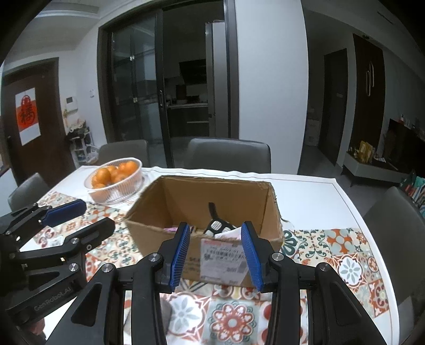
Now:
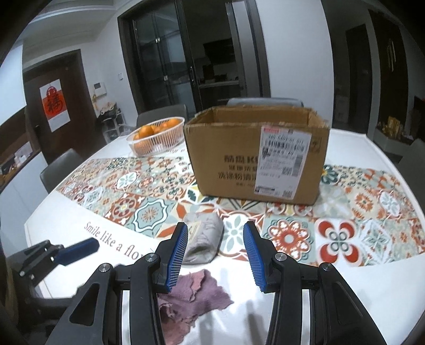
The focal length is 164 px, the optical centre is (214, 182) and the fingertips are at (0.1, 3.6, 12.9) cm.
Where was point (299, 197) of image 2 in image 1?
[246, 284]
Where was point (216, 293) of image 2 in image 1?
out of view
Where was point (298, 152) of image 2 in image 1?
[243, 259]
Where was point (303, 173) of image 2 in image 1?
[248, 271]
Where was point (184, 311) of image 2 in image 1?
out of view
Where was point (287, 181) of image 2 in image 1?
[232, 275]
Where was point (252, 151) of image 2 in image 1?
[193, 254]
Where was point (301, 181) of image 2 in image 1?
[247, 276]
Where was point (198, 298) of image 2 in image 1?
out of view
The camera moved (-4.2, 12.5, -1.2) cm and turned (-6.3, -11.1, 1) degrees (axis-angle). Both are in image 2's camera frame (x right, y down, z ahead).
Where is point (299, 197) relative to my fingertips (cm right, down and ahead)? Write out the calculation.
Same point in image 1: (246, 284)
Lens distortion: too large to triangulate
Depth ≈ 26.2 cm
Right of the camera ≈ 15.0 cm
Down from the camera ≈ 2.6 cm
From the fingertips = (right, down, depth) − fingertips = (15.0, 2.6, 26.2) − (0.1, 3.6, 12.9) = (14.9, -1.0, 13.3) cm
Between the fingers? no
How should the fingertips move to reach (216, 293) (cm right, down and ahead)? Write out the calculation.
Same point in image 1: out of view, so can't triangulate
Depth ≈ 17.6 cm
Right of the camera ≈ 0.2 cm
Down from the camera ≈ 14.1 cm
From the fingertips = (right, down, depth) − fingertips = (0.2, 14.1, 17.6) − (0.1, 3.6, 12.9) = (0.1, 10.5, 4.7) cm
Between the fingers? no
